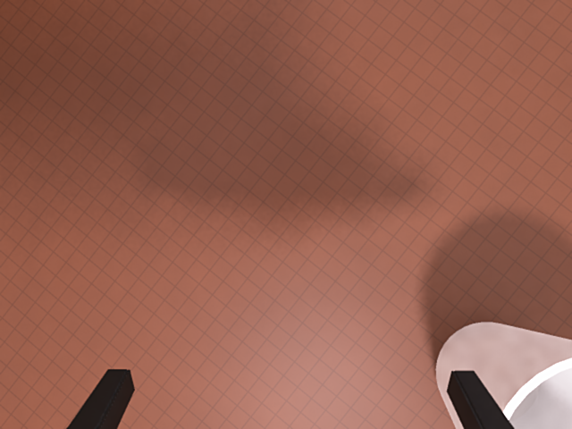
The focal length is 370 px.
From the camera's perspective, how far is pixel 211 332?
23.5cm

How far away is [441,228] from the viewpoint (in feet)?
0.750

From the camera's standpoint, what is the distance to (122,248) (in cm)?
24.0

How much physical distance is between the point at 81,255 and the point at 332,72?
7.98 inches

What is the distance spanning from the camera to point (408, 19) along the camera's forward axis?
0.233 meters

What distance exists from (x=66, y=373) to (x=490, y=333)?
260 millimetres

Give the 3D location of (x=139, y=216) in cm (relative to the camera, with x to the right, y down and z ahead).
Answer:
(-9.6, 0.1, 24.0)

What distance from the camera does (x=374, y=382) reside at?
0.749 feet

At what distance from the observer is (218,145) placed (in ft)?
0.781

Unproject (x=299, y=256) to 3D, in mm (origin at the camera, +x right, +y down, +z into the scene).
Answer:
(9, 27, 233)

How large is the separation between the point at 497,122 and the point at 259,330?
0.651 ft

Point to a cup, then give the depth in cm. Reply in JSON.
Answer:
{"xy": [513, 373], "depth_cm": 14.6}

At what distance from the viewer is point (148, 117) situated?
241mm

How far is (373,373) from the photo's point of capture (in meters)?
0.228

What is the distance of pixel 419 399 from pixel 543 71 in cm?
21.8
